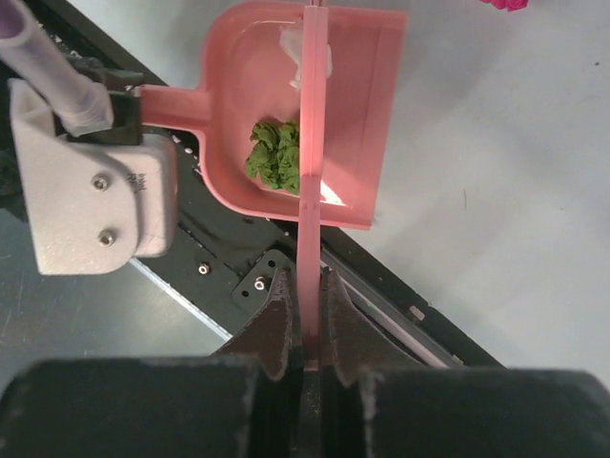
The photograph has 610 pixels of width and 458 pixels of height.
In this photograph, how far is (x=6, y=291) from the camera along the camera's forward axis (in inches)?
17.13

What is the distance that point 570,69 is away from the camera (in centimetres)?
24.1

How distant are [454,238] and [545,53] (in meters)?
0.130

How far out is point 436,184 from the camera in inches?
11.30

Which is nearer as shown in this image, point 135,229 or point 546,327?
point 135,229

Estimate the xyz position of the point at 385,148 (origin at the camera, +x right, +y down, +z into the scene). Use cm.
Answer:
(5.6, -5.6, 28.6)

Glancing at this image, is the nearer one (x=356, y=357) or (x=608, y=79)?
(x=356, y=357)

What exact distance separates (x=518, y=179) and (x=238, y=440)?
287mm

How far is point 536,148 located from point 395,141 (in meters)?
0.091

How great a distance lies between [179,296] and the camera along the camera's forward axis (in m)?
0.379

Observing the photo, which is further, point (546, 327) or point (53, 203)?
point (546, 327)

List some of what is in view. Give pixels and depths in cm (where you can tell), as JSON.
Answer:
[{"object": "brush", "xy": [314, 114]}, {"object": "dustpan", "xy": [234, 91], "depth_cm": 28.7}]

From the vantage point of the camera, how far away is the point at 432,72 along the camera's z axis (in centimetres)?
26.1

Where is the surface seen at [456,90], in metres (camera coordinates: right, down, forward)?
(0.097, -0.089, 0.261)

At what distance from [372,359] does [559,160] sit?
25.1cm

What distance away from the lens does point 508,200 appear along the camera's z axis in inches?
10.95

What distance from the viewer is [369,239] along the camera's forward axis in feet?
1.036

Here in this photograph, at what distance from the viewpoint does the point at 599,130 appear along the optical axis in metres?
0.248
